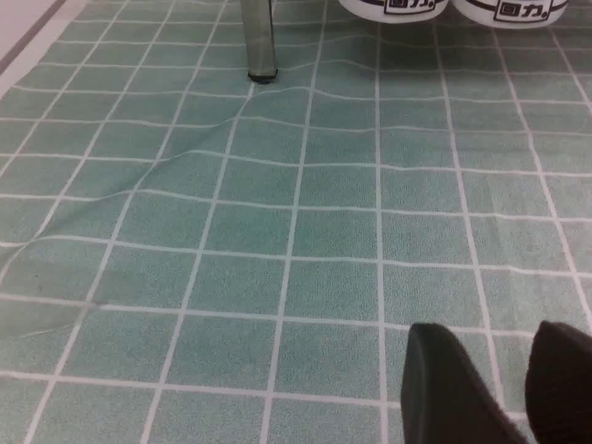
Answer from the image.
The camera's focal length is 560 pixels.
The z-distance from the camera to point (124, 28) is 0.55m.
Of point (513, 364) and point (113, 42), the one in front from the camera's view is point (513, 364).
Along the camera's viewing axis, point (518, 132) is 0.40m out.
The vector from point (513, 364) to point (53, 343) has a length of 0.22m.
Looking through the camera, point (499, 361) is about 0.26m away.
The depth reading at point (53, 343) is 0.28m.
